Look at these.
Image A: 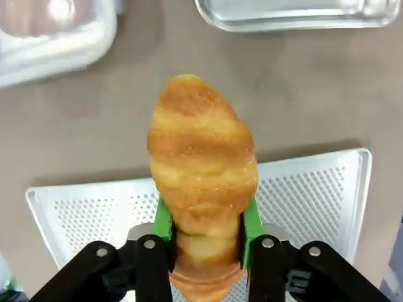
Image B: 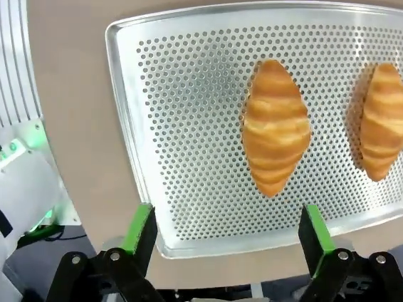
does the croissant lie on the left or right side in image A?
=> Left.
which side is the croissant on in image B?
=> Right.
